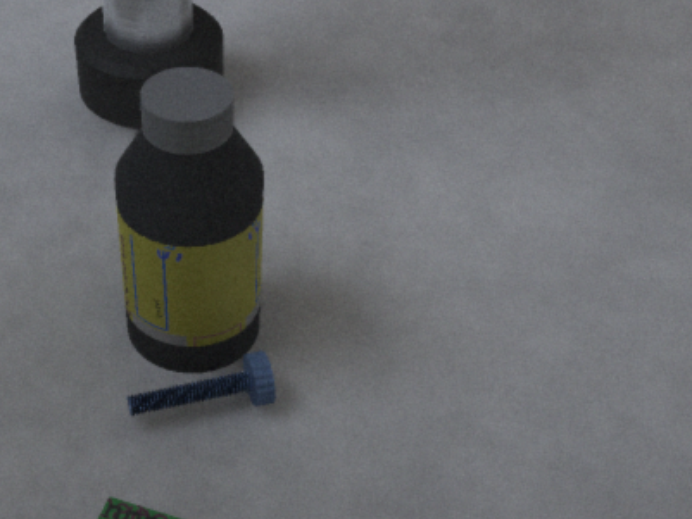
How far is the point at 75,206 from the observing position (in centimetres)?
49.0

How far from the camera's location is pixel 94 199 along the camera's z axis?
494 millimetres

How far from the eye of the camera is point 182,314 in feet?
1.331

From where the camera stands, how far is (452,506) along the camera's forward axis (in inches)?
15.53

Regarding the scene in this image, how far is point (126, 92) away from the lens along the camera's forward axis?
0.512 meters

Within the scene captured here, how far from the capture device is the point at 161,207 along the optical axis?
375mm

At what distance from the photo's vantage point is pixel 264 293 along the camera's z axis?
460mm

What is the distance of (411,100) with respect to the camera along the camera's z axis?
56.0 cm

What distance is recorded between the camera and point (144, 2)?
0.496 metres
